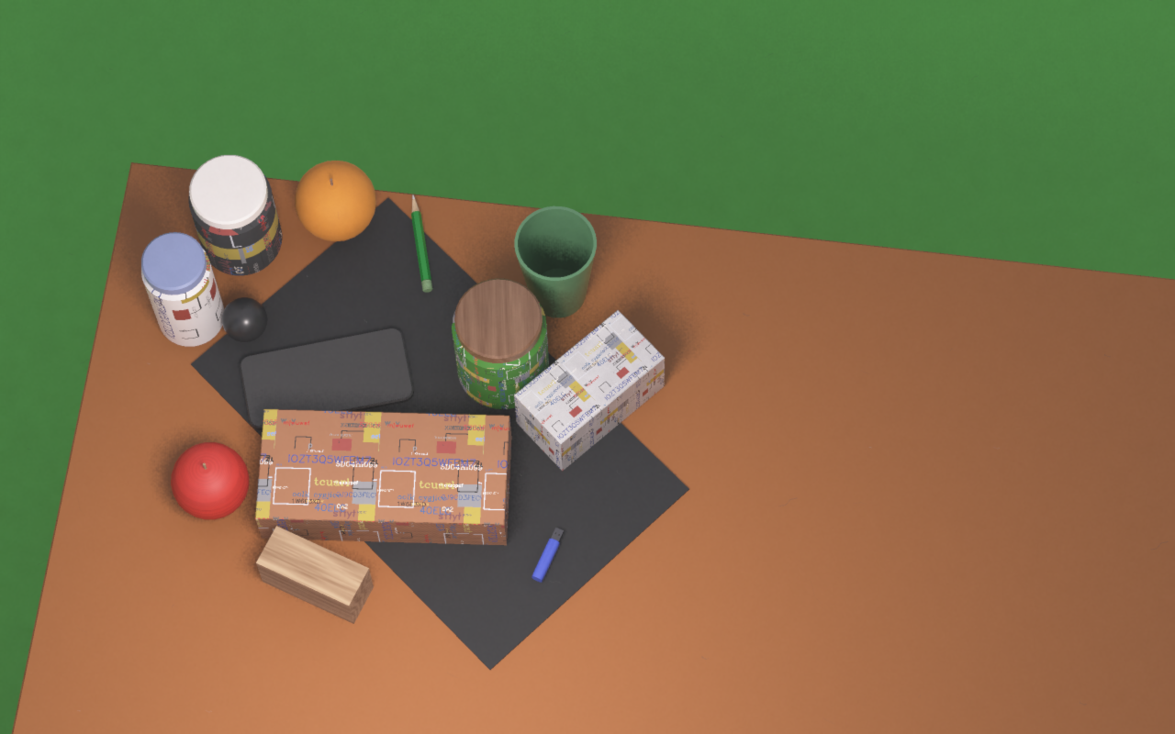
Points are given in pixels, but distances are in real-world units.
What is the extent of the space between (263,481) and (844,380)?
0.554 meters

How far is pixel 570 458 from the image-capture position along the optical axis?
110.69 inches

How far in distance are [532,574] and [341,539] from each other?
7.11 inches

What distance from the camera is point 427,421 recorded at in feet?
9.134

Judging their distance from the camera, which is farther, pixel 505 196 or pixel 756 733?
pixel 505 196

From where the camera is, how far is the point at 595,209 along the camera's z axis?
142.26 inches

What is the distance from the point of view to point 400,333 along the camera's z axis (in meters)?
2.871

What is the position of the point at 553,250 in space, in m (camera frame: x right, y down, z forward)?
(-0.032, -0.110, 2.872)

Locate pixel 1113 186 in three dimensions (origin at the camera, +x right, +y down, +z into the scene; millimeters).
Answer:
(628, -216, 3616)

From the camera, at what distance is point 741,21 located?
3.709 metres

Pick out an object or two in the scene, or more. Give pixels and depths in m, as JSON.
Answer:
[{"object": "box", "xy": [589, 390], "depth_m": 2.778}]

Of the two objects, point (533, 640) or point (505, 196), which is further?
point (505, 196)

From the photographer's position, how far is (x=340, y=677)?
9.028 ft

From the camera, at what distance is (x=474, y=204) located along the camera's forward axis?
2933 millimetres

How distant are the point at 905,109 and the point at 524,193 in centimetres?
47.3

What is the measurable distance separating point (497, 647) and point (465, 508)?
13.0cm

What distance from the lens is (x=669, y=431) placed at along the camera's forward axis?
2.840 m

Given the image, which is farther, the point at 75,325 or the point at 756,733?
the point at 75,325
